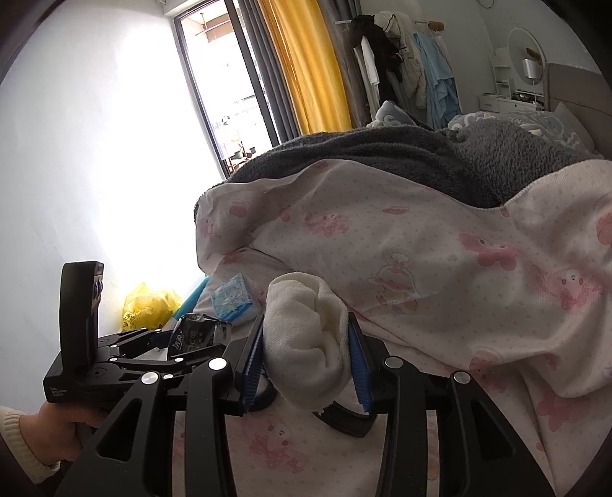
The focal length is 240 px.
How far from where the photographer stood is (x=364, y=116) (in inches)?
60.27

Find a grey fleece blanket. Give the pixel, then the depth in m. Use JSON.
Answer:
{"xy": [383, 153], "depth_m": 0.301}

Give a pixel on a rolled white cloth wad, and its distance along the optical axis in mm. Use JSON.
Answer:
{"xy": [306, 344], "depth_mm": 97}

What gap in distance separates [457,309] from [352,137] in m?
0.289

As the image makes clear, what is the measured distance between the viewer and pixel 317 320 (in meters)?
0.107

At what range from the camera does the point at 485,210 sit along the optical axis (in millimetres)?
207

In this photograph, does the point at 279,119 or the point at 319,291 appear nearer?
the point at 319,291

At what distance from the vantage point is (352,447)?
0.135m

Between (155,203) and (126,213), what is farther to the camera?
(155,203)

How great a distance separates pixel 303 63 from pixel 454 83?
120.5 centimetres

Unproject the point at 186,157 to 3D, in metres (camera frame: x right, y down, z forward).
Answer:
(-1.001, -0.850, 1.674)

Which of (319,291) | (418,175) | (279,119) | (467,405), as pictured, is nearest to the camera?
(467,405)

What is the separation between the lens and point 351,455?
129mm

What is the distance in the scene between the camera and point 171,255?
1.404 meters

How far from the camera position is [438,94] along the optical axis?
4.099ft

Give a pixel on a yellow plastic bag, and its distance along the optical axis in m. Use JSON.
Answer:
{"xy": [149, 306], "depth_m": 0.915}

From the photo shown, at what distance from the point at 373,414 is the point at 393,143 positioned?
0.339 metres

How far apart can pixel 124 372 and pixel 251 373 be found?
117 millimetres

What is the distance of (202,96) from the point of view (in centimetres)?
179.7

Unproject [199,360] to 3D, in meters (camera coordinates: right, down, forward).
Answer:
(-0.081, 0.079, 0.155)
